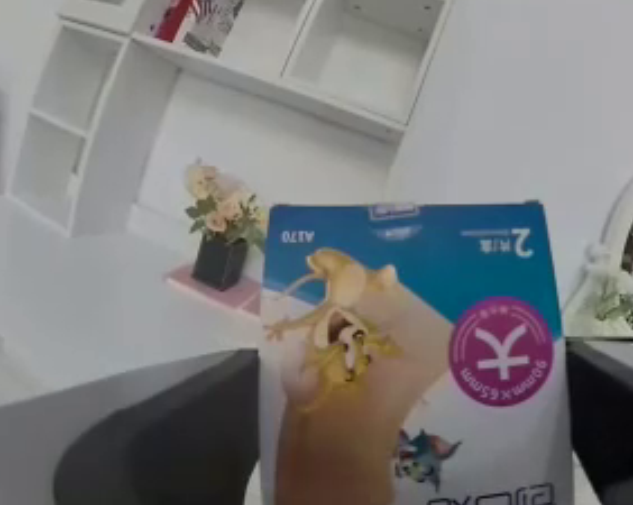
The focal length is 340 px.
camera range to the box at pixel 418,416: 88 millimetres
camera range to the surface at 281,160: 942 millimetres
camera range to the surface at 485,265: 91 millimetres
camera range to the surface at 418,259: 97 millimetres
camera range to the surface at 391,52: 826 millimetres
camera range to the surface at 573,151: 784 millimetres
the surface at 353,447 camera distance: 91 millimetres
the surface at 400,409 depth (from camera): 89 millimetres
